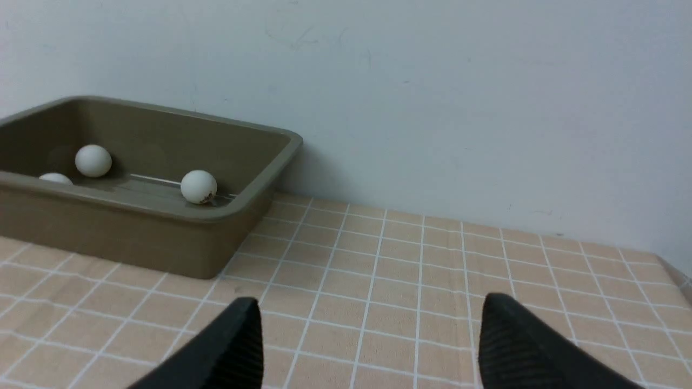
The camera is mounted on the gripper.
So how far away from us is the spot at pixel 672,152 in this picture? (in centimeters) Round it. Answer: 55 cm
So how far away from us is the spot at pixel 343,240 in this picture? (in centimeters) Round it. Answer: 55 cm
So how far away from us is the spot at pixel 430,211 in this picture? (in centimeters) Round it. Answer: 63 cm
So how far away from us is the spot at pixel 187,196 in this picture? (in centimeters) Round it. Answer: 57 cm
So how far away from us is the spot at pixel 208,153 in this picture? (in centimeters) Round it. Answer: 60 cm
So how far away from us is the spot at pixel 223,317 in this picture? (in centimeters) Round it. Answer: 10 cm
